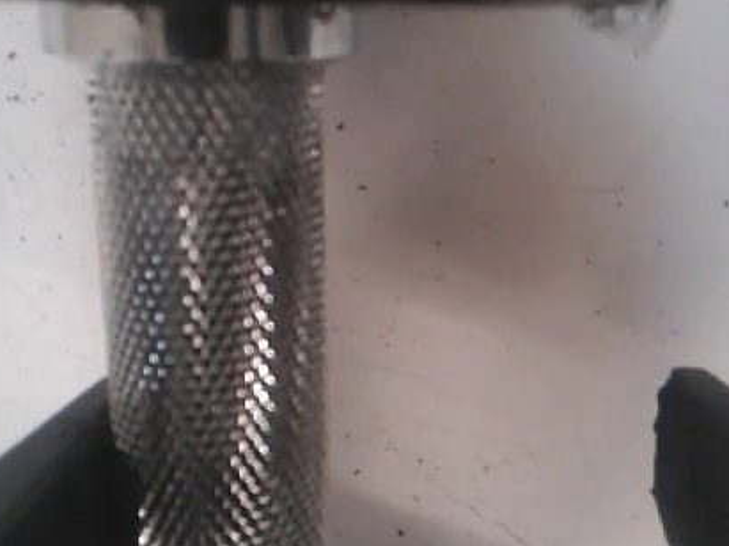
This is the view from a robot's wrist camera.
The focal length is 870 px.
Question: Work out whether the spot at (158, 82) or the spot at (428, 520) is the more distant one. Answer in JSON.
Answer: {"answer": "spot at (428, 520)"}

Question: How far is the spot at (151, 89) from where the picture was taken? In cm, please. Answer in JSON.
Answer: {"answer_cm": 8.5}

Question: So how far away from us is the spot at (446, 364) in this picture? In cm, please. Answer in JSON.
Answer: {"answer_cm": 15.3}

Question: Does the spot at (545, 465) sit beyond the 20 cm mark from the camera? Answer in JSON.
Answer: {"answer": false}

